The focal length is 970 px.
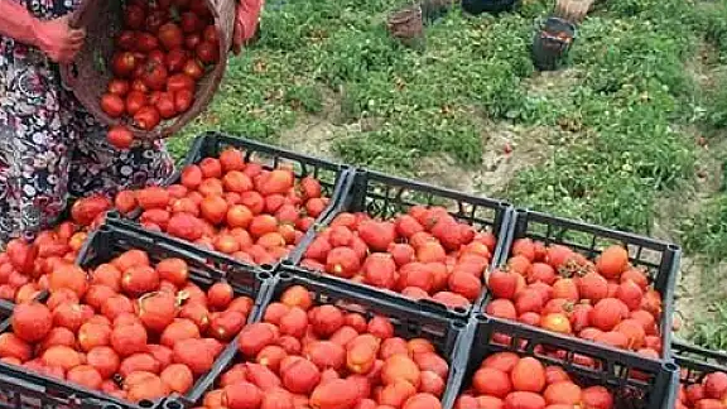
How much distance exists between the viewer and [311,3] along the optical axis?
10.2 m

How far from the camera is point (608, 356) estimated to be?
3.55 meters

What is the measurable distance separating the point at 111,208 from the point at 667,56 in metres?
6.96

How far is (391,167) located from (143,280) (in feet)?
13.4

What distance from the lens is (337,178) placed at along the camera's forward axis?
470 centimetres

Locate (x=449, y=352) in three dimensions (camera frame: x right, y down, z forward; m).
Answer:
(0.31, 0.54, 3.65)

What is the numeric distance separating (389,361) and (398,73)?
579 centimetres

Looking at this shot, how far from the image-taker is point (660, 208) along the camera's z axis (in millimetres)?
7630

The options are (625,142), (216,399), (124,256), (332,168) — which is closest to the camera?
(216,399)

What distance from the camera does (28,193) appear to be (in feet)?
14.2

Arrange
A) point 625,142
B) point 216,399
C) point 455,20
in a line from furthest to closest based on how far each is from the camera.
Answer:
point 455,20 > point 625,142 > point 216,399

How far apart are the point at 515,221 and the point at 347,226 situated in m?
0.75

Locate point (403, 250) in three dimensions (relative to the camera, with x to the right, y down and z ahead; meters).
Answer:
(0.16, 0.19, 4.06)

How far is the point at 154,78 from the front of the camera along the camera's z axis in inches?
166

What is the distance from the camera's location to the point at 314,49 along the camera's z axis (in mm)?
9193

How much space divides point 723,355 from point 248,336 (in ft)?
7.14

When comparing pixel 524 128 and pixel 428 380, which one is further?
pixel 524 128

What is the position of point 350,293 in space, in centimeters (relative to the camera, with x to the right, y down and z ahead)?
(-5, 34, 374)

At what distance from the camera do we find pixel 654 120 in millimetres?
8459

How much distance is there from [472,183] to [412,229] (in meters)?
3.58

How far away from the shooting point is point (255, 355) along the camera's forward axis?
349cm

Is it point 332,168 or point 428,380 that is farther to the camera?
point 332,168

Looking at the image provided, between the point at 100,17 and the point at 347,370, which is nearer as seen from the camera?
the point at 347,370
